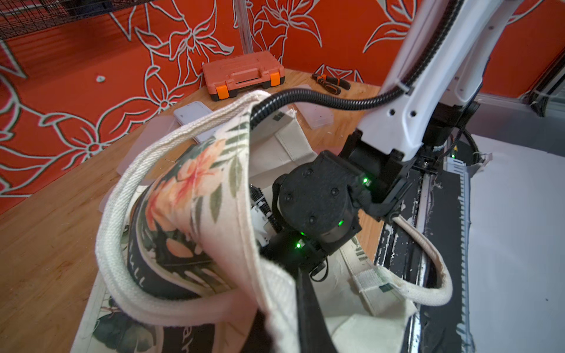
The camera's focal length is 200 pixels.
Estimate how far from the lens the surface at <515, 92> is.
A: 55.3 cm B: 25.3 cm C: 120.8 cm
A: 55.3 cm
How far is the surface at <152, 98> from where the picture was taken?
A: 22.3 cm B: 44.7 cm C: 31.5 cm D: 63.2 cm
D: 63.2 cm
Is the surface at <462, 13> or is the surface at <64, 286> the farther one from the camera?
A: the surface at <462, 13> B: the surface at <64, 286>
B: the surface at <64, 286>
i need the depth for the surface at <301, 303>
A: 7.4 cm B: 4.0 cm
A: 7.4 cm
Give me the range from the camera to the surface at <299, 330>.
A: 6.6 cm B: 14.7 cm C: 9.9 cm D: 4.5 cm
A: 6.6 cm
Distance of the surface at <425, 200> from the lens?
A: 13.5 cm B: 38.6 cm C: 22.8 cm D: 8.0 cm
B: 38.6 cm
